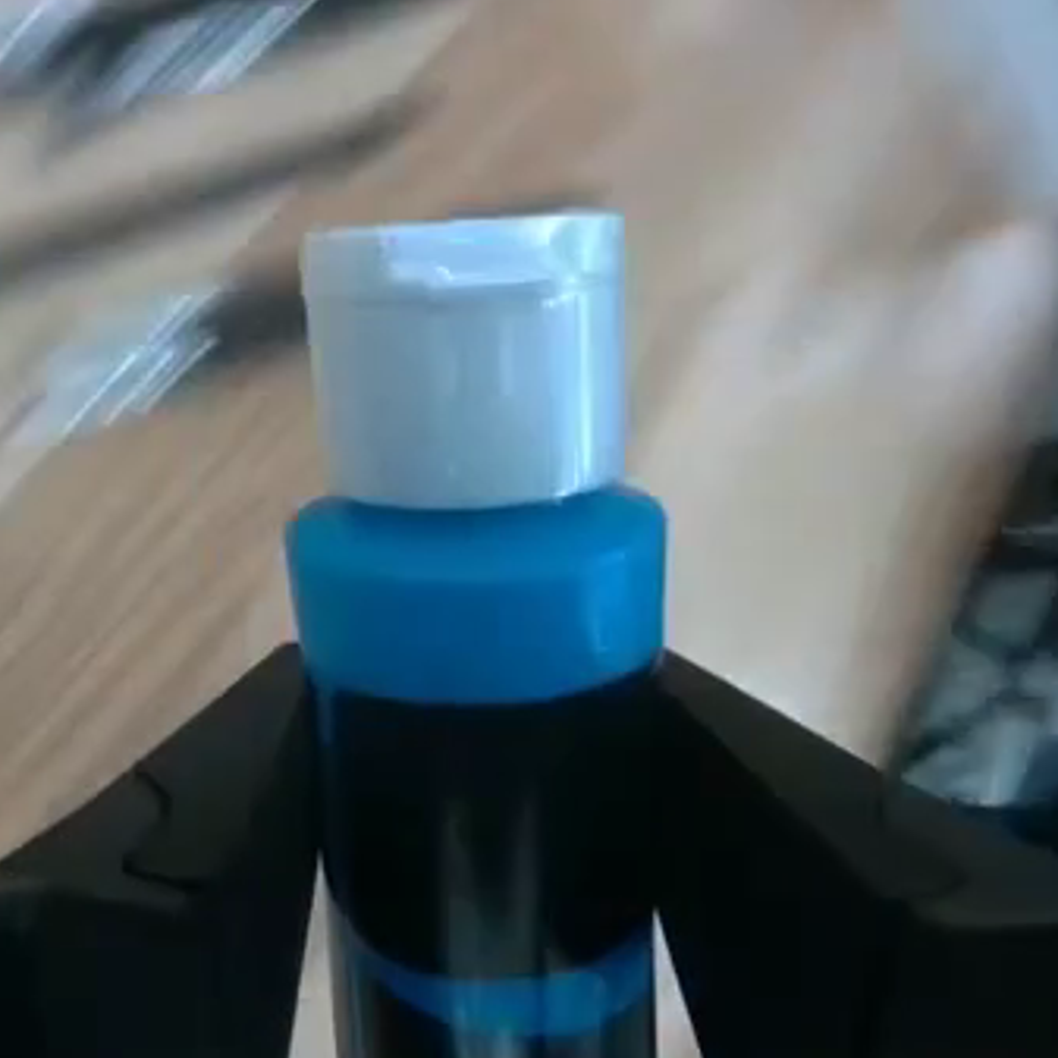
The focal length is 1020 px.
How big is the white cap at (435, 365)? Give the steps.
Physical span ≈ 2.6 cm
Endpoints: (316, 374), (622, 353)
Span in the image = √((622 - 316)² + (374 - 353)²) = 307 px
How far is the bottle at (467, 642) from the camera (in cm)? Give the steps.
Physical span ≈ 3.0 cm
Endpoints: (302, 642), (660, 642)
Span in the image = 660 - 302 = 358 px
Depth = focal length × physical span / span in the image = 1020 × 3.0 / 358 = 8.5 cm
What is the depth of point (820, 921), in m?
0.07
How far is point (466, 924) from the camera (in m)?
0.09
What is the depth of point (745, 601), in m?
0.28
